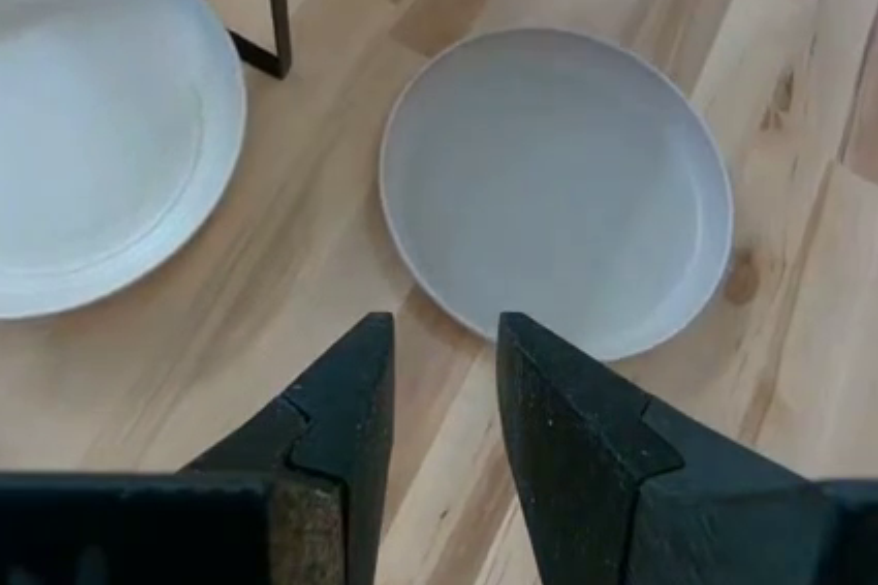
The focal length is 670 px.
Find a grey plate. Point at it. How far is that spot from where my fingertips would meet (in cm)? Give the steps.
Where the fingertips would meet: pixel (454, 343), depth ≈ 11.0 cm
Grey plate: pixel (558, 185), depth ≈ 36.5 cm
Ahead = object depth - fingertip depth = 36.5 - 11.0 = 25.5 cm
Right of the fingertips ≈ 8.1 cm
Down from the fingertips ≈ -4.2 cm
Total distance = √(ahead² + right² + down²) = √(25.5² + 8.1² + (-4.2)²) = 27.1 cm
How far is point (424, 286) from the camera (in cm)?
32.3
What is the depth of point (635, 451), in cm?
6.3
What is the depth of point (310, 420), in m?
0.069
